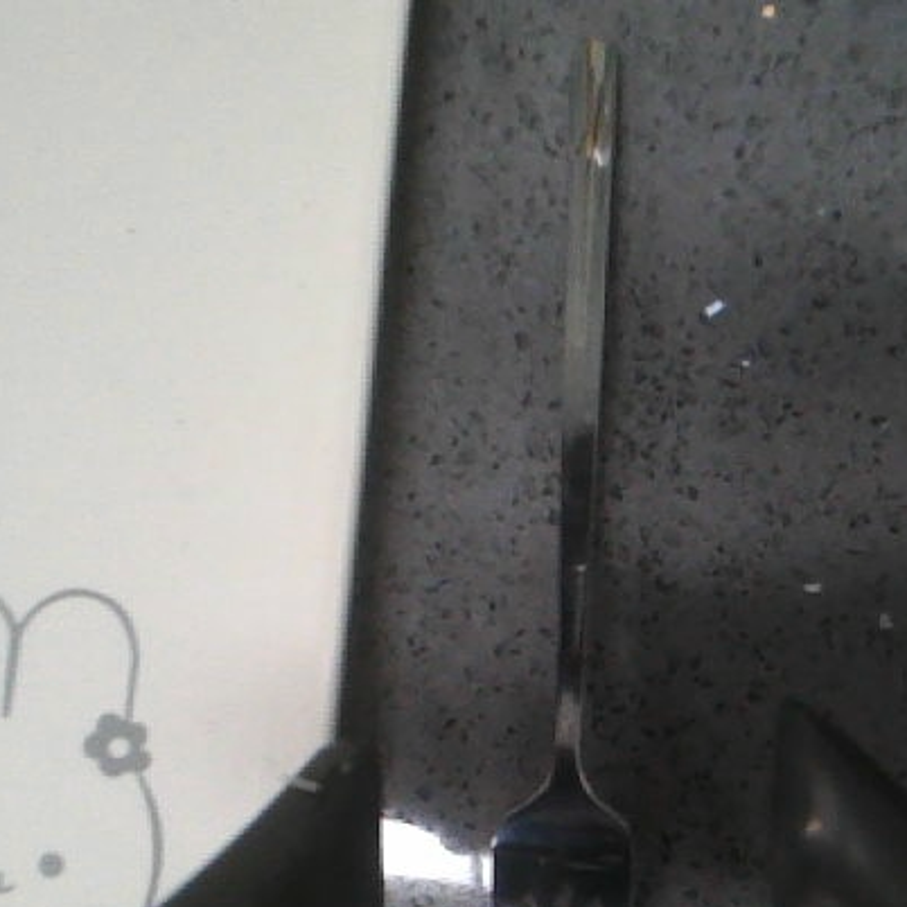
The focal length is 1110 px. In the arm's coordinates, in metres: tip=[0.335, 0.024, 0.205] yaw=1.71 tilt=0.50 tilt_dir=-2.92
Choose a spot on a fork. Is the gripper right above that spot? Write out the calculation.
Fork: pixel (560, 903)
Where the gripper would land: (608, 758)
Error right in the picture ~ -0.008 m
Error up in the picture ~ -0.024 m
Picture right, in the arm's axes = (cos(yaw), sin(yaw)) = (cos(1.71), sin(1.71)) = (-0.139, 0.990)
Picture up, in the arm's axes = (-sin(yaw), cos(yaw)) = (-0.990, -0.139)
Move = error right * picture right + error up * picture up = -0.008 * (-0.139, 0.990) + (-0.024) * (-0.990, -0.139) = (0.025, -0.005) m
Goal = tip + move = (0.335, 0.024) + (0.025, -0.005) = (0.360, 0.019) m
Distance to move = sqrt(0.025**2 + (-0.005)**2) = 0.025 m
Lined up (within 0.02 m)? 0.025 >= 0.02, so no
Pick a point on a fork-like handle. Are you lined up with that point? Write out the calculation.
Fork-like handle: pixel (596, 95)
Where the gripper would land: (608, 758)
Error right in the picture ~ 0.001 m
Error up in the picture ~ 0.124 m
Picture right, in the arm's axes = (cos(yaw), sin(yaw)) = (cos(1.71), sin(1.71)) = (-0.139, 0.990)
Picture up, in the arm's axes = (-sin(yaw), cos(yaw)) = (-0.990, -0.139)
Move = error right * picture right + error up * picture up = 0.001 * (-0.139, 0.990) + 0.124 * (-0.990, -0.139) = (-0.123, -0.016) m
Goal = tip + move = (0.335, 0.024) + (-0.123, -0.016) = (0.212, 0.008) m
Distance to move = sqrt((-0.123)**2 + (-0.016)**2) = 0.124 m
Lined up (within 0.02 m)? 0.124 >= 0.02, so no
